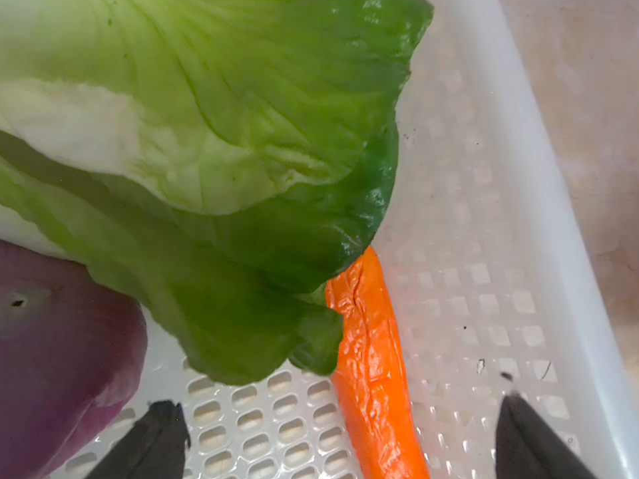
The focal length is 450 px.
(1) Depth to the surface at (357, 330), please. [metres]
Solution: 0.183
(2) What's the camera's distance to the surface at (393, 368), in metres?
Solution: 0.188
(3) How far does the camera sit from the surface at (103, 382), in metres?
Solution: 0.141
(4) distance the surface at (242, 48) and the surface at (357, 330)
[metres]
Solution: 0.111
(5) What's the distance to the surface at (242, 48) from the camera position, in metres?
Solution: 0.117
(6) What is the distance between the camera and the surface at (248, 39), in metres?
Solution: 0.117
